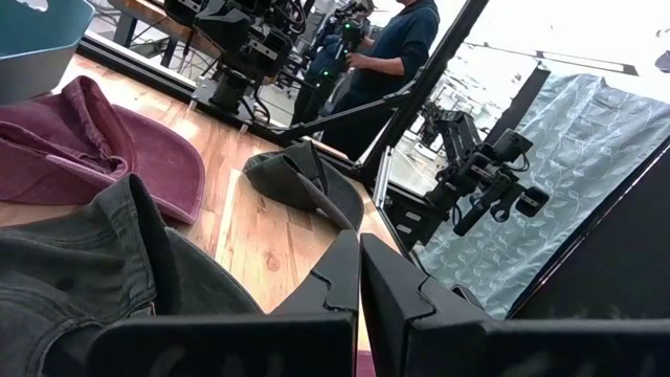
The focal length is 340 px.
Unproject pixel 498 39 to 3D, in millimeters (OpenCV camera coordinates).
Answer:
(2035, -1920, 4245)

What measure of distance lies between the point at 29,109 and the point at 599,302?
2.340 meters

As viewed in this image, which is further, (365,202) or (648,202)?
(648,202)

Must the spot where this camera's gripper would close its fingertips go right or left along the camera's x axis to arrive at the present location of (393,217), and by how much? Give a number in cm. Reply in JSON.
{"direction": "right", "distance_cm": 13.3}

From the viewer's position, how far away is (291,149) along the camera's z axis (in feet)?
2.105

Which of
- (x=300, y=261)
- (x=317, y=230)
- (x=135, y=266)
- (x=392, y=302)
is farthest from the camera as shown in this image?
(x=317, y=230)

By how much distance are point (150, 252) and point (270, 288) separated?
0.478 ft

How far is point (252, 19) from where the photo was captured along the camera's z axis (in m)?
0.504

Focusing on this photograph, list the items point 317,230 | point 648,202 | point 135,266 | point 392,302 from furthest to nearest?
point 648,202 > point 317,230 > point 135,266 > point 392,302

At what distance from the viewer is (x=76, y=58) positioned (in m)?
0.651

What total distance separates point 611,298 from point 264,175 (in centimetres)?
204.4

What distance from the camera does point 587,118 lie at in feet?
7.302

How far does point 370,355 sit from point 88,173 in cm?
29.7

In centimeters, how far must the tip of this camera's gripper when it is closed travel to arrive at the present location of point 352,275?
3.5

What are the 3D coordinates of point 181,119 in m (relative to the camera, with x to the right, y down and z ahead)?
(-0.296, -0.136, 0.642)

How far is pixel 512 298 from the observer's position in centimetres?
258.5

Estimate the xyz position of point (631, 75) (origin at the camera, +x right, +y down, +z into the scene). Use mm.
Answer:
(2606, -1023, 2971)

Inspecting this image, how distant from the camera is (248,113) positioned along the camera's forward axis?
31.63 inches

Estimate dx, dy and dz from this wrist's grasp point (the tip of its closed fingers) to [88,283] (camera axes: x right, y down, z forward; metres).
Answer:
(-0.190, 0.047, 0.133)

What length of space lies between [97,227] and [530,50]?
15.265 feet

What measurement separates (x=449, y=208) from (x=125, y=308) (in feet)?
2.761

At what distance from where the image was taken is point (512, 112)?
287.3 centimetres

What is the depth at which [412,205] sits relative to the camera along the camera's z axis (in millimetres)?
880

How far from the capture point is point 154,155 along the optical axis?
40.4 centimetres

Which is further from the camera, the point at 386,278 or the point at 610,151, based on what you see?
the point at 610,151

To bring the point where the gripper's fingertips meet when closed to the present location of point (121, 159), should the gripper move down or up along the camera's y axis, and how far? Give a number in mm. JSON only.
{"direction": "up", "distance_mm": 55}

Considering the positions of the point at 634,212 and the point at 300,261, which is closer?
the point at 300,261
